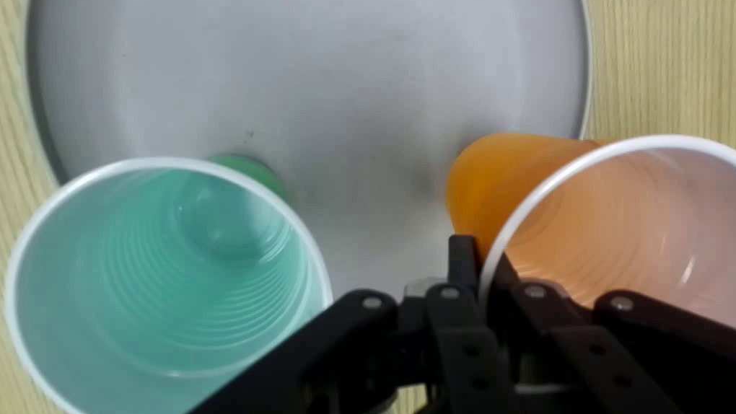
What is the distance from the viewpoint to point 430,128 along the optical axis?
277 mm

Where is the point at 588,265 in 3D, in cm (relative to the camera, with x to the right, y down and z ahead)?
(9.1, 2.4, 21.8)

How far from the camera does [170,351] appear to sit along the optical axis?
190mm

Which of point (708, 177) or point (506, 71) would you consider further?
point (506, 71)

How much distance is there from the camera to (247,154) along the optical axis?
0.268 metres

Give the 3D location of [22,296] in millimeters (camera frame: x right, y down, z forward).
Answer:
(-100, 26, 154)

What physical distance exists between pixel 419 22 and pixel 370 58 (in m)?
0.030

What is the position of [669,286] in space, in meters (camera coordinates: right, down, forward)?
(0.105, 0.028, 0.182)

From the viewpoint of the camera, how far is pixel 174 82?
10.10 inches

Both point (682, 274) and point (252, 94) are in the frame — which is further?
point (252, 94)

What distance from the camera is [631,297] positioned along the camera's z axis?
121 millimetres

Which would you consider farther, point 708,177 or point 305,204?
point 305,204

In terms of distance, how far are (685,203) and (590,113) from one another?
125 millimetres

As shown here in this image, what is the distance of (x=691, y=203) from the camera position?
171 mm

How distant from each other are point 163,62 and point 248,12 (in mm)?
47

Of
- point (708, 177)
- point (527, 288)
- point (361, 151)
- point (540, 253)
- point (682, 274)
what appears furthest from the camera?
point (361, 151)

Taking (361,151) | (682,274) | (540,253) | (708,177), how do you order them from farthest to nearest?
(361,151) > (540,253) > (682,274) > (708,177)

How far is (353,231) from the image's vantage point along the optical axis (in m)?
0.283

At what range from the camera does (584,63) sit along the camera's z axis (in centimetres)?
27.6

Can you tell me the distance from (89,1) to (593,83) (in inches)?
9.93

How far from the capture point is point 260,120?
265 millimetres

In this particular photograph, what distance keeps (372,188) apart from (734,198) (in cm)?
16.4

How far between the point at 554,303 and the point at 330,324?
5.3 centimetres
